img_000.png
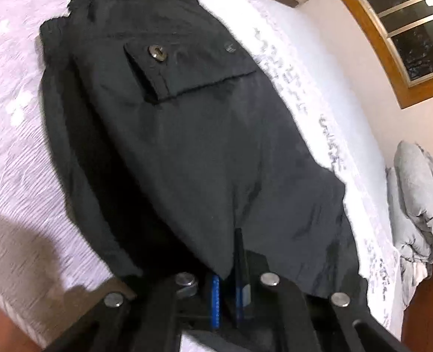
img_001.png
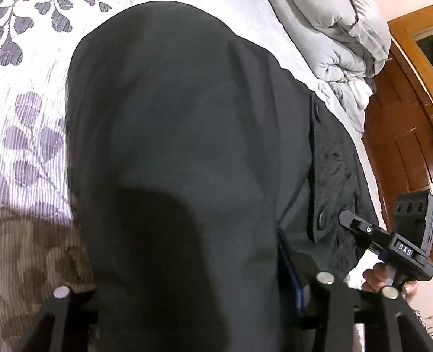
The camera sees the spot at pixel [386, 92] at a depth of 1.080 m.
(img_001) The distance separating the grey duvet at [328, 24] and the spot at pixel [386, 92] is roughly 0.784 m.
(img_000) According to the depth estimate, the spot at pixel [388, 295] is 0.631 m from the camera.
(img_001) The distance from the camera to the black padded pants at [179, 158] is 0.077 m.
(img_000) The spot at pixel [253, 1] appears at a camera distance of 0.507 m.
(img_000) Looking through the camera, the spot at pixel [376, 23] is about 1.268 m away.
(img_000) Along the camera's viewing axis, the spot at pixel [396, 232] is 0.933 m out.
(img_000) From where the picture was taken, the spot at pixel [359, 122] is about 1.051 m away.
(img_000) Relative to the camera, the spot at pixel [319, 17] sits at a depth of 1.478 m.
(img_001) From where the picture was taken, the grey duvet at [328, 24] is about 0.651 m away.
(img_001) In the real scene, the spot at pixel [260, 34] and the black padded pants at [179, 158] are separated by 0.586 m, point to point.
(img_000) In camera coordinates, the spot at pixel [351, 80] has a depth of 1.668 m.
